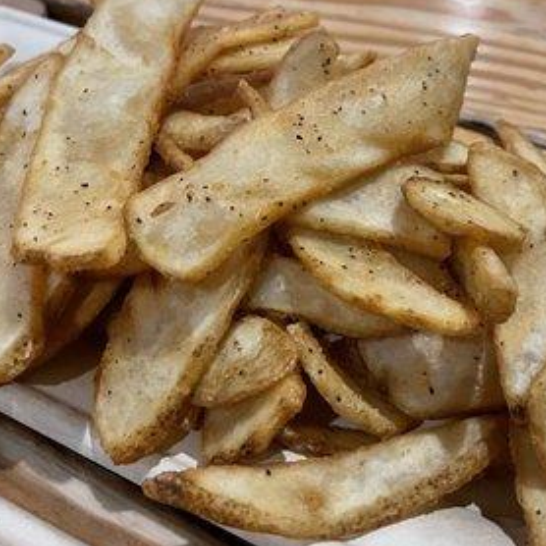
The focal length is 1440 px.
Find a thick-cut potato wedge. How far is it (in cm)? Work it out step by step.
Pixel: (338, 484)
Endpoints: (150, 495), (499, 452)
Size in pixels = √((499 - 150)² + (495 - 452)²) = 352 px
Physical size ≈ 9.0 cm
Depth = focal length · physical size / size in pixels = 1440 · 9.0 / 352 = 36.8 cm
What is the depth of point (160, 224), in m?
0.382
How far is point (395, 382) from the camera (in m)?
0.386
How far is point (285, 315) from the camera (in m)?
0.399
